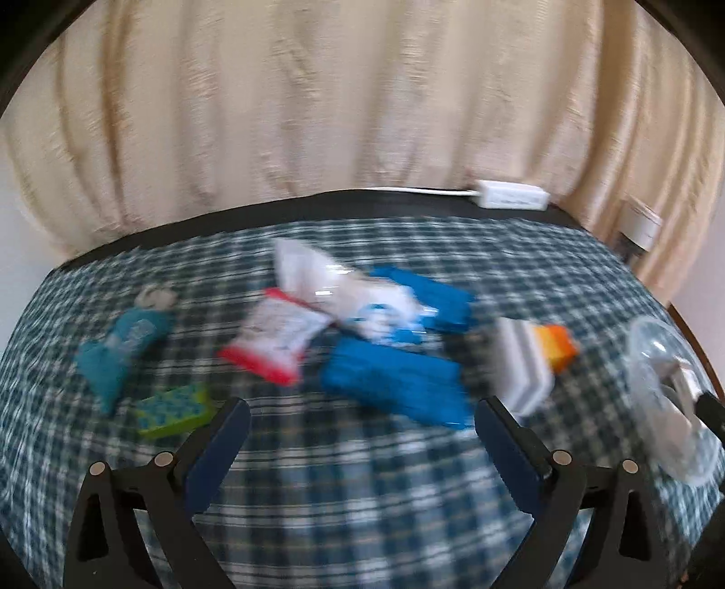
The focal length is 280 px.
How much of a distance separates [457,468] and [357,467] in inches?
2.49

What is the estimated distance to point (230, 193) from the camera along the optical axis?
36.7 centimetres

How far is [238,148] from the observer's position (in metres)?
0.316

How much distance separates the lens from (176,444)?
149mm

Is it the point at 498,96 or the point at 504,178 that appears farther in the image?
the point at 504,178

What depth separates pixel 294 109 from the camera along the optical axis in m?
0.292

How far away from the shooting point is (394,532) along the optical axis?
0.408 feet

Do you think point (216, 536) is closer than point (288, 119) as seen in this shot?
Yes

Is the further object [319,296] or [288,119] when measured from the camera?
[288,119]

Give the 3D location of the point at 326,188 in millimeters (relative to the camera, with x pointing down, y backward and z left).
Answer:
(-206, -406, 61)

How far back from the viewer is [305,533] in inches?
4.74

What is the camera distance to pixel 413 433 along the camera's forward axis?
0.169 m

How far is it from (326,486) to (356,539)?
0.038m

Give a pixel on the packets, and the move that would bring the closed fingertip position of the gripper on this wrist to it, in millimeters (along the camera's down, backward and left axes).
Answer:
(317,317), offset (-36, -80, 36)

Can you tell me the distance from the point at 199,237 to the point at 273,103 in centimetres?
21.4

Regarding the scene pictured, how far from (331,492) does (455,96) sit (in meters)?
0.496

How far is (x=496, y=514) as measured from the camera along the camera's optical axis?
0.128 m

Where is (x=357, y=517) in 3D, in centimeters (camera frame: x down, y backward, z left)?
(11.2, -13.0, 0.4)
